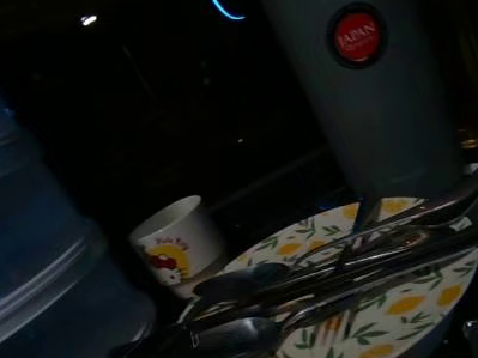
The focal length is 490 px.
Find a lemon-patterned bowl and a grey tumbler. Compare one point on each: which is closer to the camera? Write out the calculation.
Lemon-patterned bowl: at (417, 315), depth ≈ 22.2 cm
Grey tumbler: at (356, 65), depth ≈ 37.5 cm
Depths: 22.2 < 37.5
Answer: lemon-patterned bowl
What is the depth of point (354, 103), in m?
0.394
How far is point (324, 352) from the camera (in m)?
0.232
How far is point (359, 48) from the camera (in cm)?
36.8
